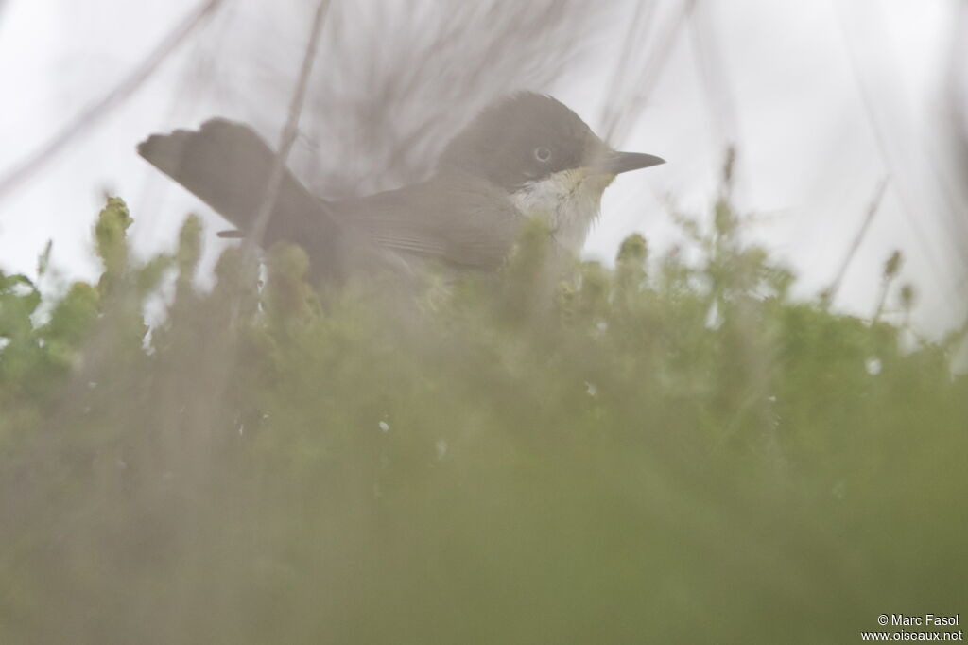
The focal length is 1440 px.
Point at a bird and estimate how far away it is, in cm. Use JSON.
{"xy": [428, 211], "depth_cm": 28.9}
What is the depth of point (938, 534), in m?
0.146
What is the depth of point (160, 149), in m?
0.218
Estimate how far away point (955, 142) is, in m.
0.173
